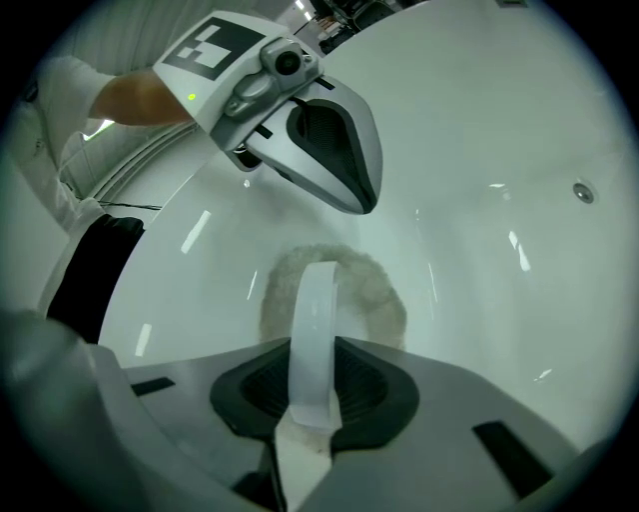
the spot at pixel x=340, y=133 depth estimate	91 mm
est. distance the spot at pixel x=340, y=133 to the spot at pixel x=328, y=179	41 mm
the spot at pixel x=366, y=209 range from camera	106 mm
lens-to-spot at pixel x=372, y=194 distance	100 mm
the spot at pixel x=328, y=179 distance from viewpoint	92 mm
